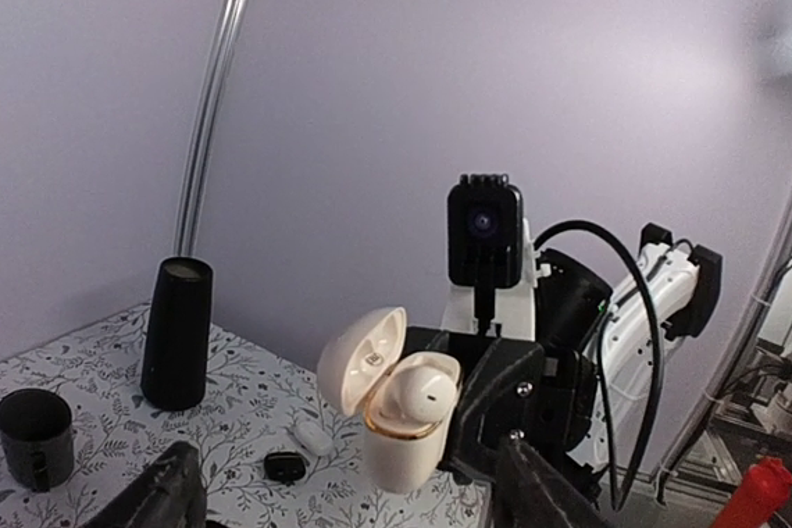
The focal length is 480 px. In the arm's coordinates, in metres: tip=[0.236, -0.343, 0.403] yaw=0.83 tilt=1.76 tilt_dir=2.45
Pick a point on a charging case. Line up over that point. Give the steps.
Charging case: at (356, 366)
Spot straight below the gripper: below the image
Gap right in the image ≈ 0.001 m
Gap up in the image ≈ 0.037 m
Image right, in the arm's axes = (cos(yaw), sin(yaw)) = (cos(0.83), sin(0.83)) = (0.675, 0.738)
Image up, in the arm's axes = (-sin(yaw), cos(yaw)) = (-0.738, 0.675)
Move = gap right · image right + gap up · image up = 0.001 · (0.675, 0.738) + 0.037 · (-0.738, 0.675) = (-0.027, 0.026) m
New position = tip + move = (0.236, -0.343) + (-0.027, 0.026) = (0.209, -0.317) m
Length of the move = √((-0.027)² + 0.026²) = 0.037 m
Lined up before moving (within 0.02 m)? 0.037 ≥ 0.02, so no
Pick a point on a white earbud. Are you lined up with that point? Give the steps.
White earbud: at (421, 392)
Spot straight below the gripper: below the image
Gap right in the image ≈ 0.016 m
Gap up in the image ≈ 0.023 m
Image right, in the arm's axes = (cos(yaw), sin(yaw)) = (cos(0.83), sin(0.83)) = (0.675, 0.738)
Image up, in the arm's axes = (-sin(yaw), cos(yaw)) = (-0.738, 0.675)
Move = gap right · image right + gap up · image up = 0.016 · (0.675, 0.738) + 0.023 · (-0.738, 0.675) = (-0.006, 0.027) m
New position = tip + move = (0.236, -0.343) + (-0.006, 0.027) = (0.230, -0.316) m
Length of the move = √((-0.006)² + 0.027²) = 0.028 m
Lined up (within 0.02 m)? 0.028 ≥ 0.02, so no
